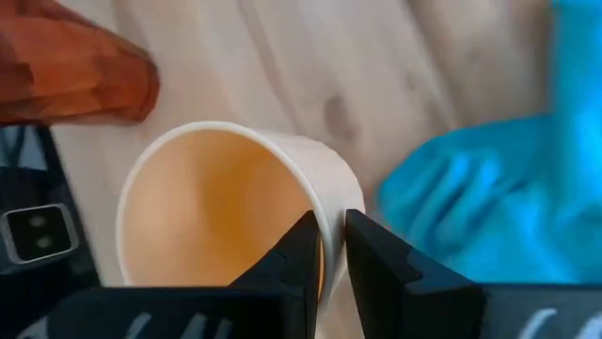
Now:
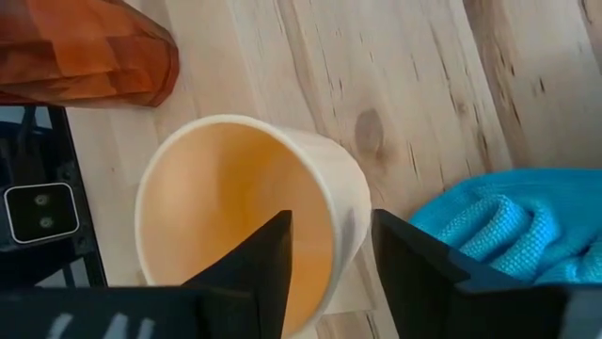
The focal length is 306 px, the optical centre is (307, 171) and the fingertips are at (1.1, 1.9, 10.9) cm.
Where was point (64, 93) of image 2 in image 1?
[51, 110]
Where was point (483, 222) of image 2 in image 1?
[437, 179]
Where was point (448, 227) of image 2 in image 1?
[411, 187]
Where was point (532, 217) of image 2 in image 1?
[476, 166]
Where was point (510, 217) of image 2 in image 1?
[458, 169]
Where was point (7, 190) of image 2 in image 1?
[4, 214]
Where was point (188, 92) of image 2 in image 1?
[170, 104]
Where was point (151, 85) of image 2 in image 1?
[133, 99]
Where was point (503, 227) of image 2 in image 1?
[454, 180]
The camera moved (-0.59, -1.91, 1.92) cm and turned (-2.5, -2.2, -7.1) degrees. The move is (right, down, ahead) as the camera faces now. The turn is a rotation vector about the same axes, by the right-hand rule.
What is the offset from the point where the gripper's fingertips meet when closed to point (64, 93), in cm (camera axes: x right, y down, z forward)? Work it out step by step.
Match in image 1: (51, 110)
Lens distortion: small
Without the rotation = (51, 110) rotated by (2.5, 2.2, 7.1) degrees = (78, 68)
Parallax in y = 68 - 93 = -25 px
Pixels from centre = 68 - 171 = -103 px
Depth = (focal length * move down - pixels from centre * move ahead) / parallax = (306 * (-1.91) - (-103) * 1.92) / (-25) = (-584.46 - (-197.76)) / (-25) = -386.7 / (-25) = 15.5 cm
Right of the camera ~ -12.6 cm
Down from the camera ~ -3.9 cm
Offset = (right, down, depth) - fingertips = (-12.6, -3.9, 15.5) - (1.1, 1.9, 10.9) = (-13.7, -5.8, 4.6) cm
Would the fingertips close on that exact spot? no
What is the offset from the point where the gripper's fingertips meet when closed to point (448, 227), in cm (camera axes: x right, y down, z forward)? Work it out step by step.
Match in image 1: (411, 187)
Lens distortion: small
Without the rotation = (411, 187) rotated by (2.5, 2.2, 7.1) degrees = (422, 187)
Parallax in y = 187 - 227 = -40 px
Pixels from centre = 187 - 171 = 16 px
Depth = (focal length * move down - pixels from centre * move ahead) / parallax = (306 * (-1.91) - 16 * 1.92) / (-40) = (-584.46 - 30.72) / (-40) = -615.18 / (-40) = 15.4 cm
Right of the camera = (x - centre x) * depth / focal length = (448 - 307) * 15.4 / 306 = 7.1 cm
Down from the camera = (y - centre y) * depth / focal length = (227 - 171) * 15.4 / 306 = 2.8 cm
Offset = (right, down, depth) - fingertips = (7.1, 2.8, 15.4) - (1.1, 1.9, 10.9) = (6.0, 0.9, 4.5) cm
Would the fingertips close on that exact spot? no
